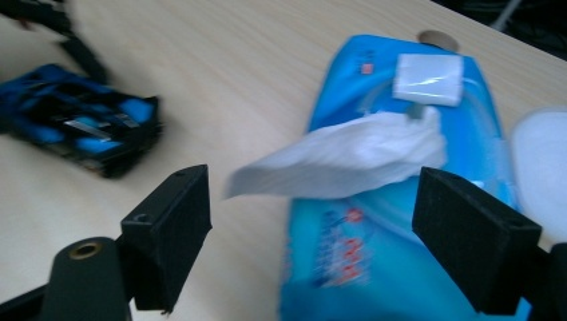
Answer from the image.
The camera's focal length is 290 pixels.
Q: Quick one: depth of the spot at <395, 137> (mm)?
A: Somewhere near 155 mm.
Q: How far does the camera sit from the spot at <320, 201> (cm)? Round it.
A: Around 14 cm.
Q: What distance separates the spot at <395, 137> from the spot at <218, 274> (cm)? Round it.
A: Around 14 cm, point to point.
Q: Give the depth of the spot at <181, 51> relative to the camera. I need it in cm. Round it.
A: It's roughly 30 cm from the lens.
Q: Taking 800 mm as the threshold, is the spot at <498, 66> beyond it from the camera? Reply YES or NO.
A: NO
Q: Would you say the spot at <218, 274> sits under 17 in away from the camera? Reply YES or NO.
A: YES
